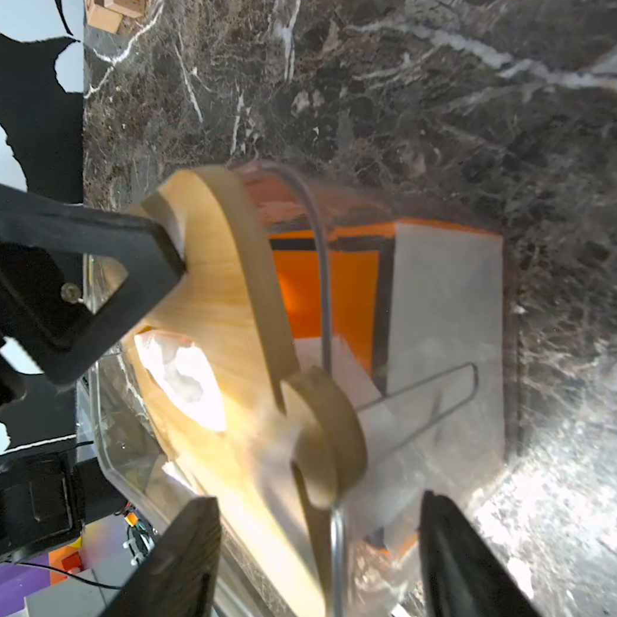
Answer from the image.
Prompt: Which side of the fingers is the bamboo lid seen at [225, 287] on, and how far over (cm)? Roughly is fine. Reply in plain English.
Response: Probably 2 cm left.

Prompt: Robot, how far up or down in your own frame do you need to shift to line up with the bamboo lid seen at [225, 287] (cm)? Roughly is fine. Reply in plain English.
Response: 5 cm up relative to the gripper axis.

